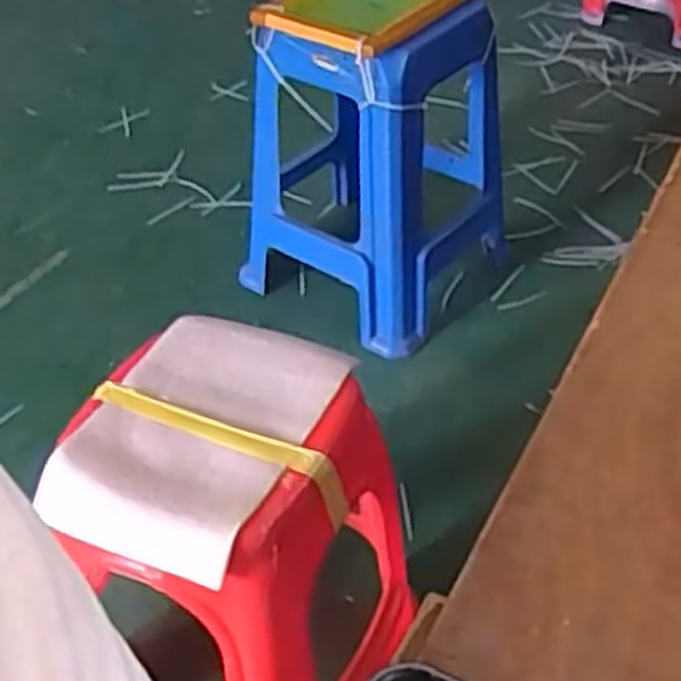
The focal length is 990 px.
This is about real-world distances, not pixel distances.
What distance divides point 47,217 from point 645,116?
1.597 m

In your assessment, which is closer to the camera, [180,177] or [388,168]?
[388,168]

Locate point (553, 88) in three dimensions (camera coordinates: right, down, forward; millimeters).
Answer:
(612, -726, 2837)

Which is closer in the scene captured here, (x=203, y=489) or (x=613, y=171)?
(x=203, y=489)

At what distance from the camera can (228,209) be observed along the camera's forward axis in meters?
2.310

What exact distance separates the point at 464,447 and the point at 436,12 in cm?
76.5

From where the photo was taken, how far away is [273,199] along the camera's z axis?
195.1 centimetres

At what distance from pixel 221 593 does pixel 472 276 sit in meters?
1.299

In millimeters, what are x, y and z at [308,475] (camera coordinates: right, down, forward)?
(-33, 137, 1018)

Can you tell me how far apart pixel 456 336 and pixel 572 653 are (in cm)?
145.9

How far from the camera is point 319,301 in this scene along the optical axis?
206.5 centimetres

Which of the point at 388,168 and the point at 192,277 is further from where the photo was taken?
the point at 192,277

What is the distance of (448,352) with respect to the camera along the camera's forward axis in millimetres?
1940

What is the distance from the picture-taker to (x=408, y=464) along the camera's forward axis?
1.722 meters

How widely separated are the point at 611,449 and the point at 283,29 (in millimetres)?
1217

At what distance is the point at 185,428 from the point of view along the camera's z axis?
107.1 cm

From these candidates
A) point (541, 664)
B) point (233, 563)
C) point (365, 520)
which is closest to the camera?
point (541, 664)

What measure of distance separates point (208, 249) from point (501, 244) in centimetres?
65.0

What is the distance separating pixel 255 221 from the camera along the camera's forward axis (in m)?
1.937

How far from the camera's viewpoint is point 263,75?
71.25 inches

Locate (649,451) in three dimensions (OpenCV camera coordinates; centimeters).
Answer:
(19.2, 6.8, 62.8)

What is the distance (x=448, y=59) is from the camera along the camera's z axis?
1.776m

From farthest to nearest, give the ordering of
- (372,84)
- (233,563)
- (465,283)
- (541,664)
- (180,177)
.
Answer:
1. (180,177)
2. (465,283)
3. (372,84)
4. (233,563)
5. (541,664)
